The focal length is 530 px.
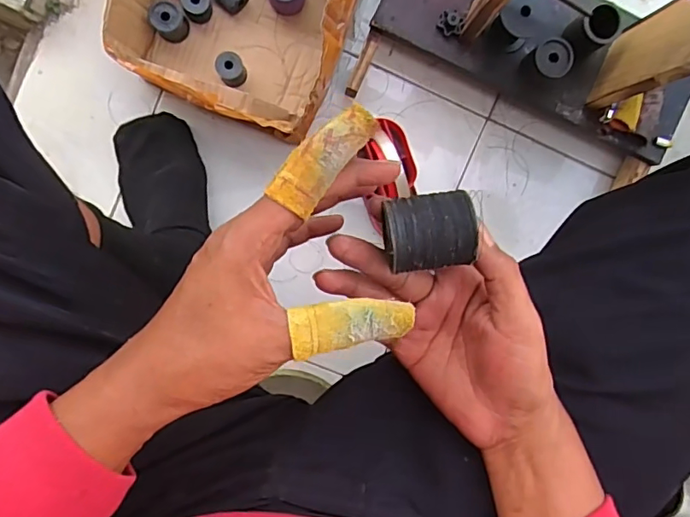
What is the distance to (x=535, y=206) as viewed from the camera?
0.724 m

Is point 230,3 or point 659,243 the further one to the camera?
point 230,3

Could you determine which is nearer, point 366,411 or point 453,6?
point 366,411

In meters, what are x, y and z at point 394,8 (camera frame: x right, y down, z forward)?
(0.059, -0.297, 0.628)

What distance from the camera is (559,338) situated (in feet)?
1.243

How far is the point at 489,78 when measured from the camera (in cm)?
64.3

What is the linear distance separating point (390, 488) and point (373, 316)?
15.0cm

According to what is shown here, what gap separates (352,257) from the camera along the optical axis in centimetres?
31.2

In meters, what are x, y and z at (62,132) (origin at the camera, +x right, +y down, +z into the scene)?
(-0.359, -0.161, 0.698)

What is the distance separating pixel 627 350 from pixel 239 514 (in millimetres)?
271

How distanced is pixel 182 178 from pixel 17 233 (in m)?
0.355

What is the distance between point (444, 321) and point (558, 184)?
0.453m

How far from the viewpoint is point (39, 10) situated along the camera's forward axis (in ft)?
2.173

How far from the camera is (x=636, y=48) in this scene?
56.7 cm

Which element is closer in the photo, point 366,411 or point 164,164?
point 366,411

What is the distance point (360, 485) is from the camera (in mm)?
361

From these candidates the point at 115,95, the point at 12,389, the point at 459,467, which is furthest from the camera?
the point at 115,95

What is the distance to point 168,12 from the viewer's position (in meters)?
0.629

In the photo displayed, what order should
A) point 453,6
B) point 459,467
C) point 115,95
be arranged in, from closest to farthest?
point 459,467, point 453,6, point 115,95

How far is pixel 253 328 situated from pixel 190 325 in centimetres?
3.1

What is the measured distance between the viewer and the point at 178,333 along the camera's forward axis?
0.898ft

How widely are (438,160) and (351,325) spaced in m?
0.478

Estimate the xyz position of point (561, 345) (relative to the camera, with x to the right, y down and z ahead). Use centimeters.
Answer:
(15.7, 6.3, 37.7)
